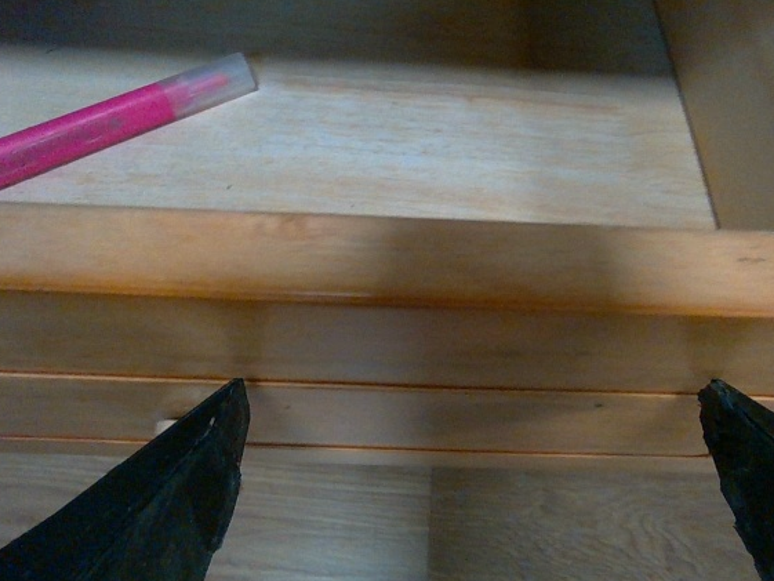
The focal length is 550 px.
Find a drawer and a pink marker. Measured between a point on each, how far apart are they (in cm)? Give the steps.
Drawer: pixel (533, 186), depth ≈ 21.2 cm
Pink marker: pixel (32, 151), depth ≈ 19.5 cm
Gap across the image ≈ 18.3 cm
Depth gap = 21.2 - 19.5 = 1.7 cm
Straight-line distance = √(gap across the image² + depth gap²) = √(18.3² + 1.7²) = 18.4 cm
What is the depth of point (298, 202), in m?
0.202
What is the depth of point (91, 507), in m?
0.067
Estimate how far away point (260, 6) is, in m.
0.247
